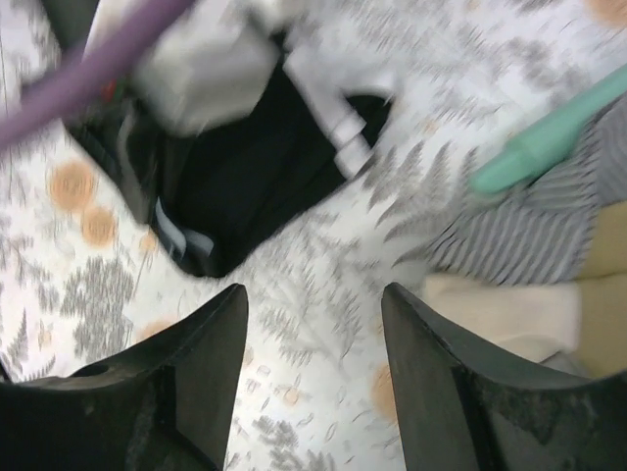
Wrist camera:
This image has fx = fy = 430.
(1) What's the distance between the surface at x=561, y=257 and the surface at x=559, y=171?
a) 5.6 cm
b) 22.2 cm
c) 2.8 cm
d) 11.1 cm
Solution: a
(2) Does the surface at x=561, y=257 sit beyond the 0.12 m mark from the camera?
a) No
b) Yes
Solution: b
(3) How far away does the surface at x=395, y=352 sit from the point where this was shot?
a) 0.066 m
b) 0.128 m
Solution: b
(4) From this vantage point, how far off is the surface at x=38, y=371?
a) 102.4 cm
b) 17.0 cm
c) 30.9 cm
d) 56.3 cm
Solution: c
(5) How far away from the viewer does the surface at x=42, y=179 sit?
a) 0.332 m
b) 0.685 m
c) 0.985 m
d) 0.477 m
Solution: a
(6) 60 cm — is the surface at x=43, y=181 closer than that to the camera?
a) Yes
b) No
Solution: a
